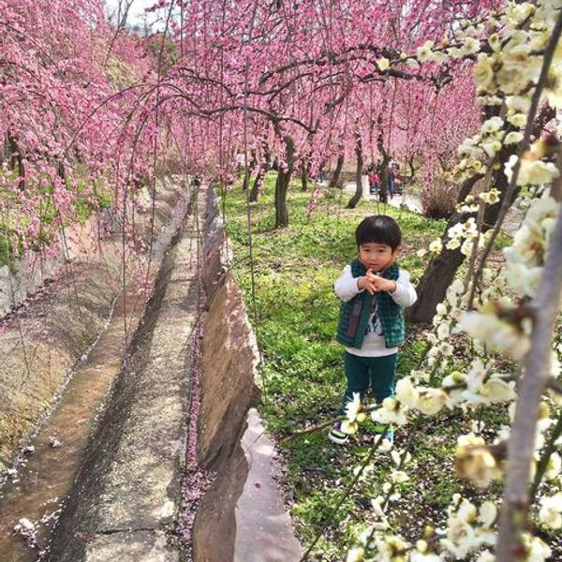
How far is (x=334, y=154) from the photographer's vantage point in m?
12.1

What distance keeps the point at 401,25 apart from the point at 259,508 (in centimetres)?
365

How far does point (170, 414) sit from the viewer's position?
475 cm

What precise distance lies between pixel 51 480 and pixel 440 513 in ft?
10.9

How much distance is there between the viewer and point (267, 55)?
466 centimetres

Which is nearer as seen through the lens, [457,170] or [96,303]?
[457,170]

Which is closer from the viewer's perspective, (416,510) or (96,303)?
(416,510)

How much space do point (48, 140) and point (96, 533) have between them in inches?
133

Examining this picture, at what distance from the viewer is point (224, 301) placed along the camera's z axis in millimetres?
6176

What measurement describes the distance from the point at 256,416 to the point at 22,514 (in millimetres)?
2075

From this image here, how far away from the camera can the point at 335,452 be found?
3.29 meters

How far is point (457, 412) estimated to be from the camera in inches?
139

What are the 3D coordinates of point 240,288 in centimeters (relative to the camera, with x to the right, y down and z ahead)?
(-46, 9, 624)

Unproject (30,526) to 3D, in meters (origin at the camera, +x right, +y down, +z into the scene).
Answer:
(-1.81, 1.78, 4.04)

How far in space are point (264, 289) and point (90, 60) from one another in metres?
2.93

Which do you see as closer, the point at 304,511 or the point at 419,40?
the point at 304,511

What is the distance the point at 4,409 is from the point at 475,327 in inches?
218

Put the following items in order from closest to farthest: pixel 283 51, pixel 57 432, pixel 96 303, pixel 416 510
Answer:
1. pixel 416 510
2. pixel 283 51
3. pixel 57 432
4. pixel 96 303

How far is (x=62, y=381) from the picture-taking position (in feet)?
20.5

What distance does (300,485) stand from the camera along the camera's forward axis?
3.07 meters

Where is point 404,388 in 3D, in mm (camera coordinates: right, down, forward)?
(217, 189, 983)

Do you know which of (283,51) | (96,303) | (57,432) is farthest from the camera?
(96,303)

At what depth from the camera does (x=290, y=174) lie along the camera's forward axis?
9.90 m
